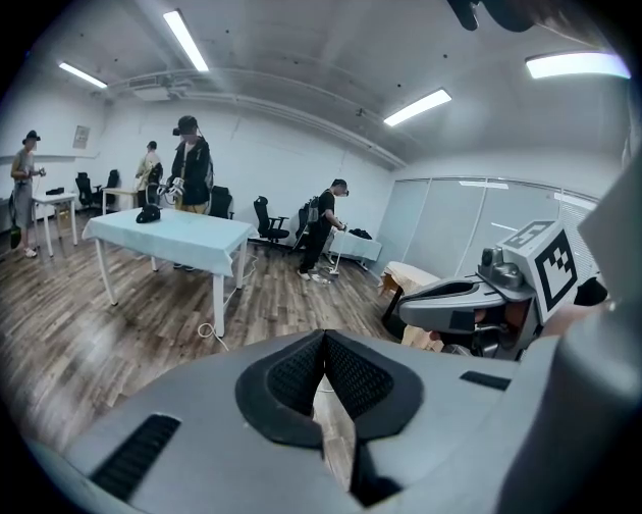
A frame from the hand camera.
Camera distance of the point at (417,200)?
2.78 m
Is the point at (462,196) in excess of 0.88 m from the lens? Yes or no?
yes
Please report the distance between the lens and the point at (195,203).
1.41 m
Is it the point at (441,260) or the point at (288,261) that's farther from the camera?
the point at (288,261)
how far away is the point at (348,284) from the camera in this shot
2.72 m
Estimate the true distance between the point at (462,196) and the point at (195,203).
3.74 m
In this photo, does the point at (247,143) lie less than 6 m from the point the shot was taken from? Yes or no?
yes
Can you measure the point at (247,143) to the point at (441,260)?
4.30 m
